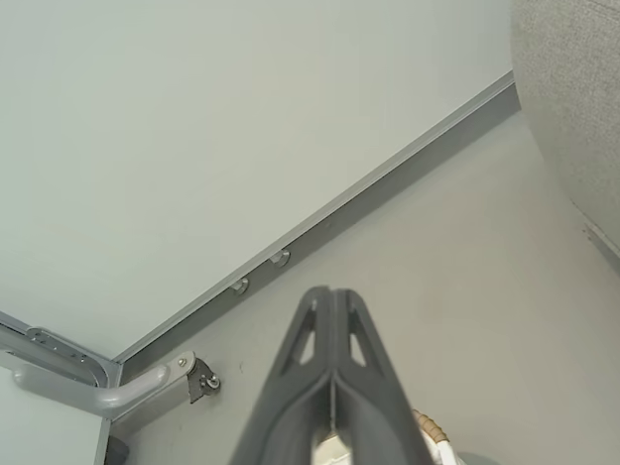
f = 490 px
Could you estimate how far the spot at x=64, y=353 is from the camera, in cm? 87.9 centimetres
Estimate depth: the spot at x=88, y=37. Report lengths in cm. 58.2 centimetres
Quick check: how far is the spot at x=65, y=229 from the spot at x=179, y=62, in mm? 317 millimetres
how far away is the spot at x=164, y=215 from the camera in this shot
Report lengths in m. 0.747 metres
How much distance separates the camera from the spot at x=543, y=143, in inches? 16.1 inches
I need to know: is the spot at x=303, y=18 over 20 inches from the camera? yes
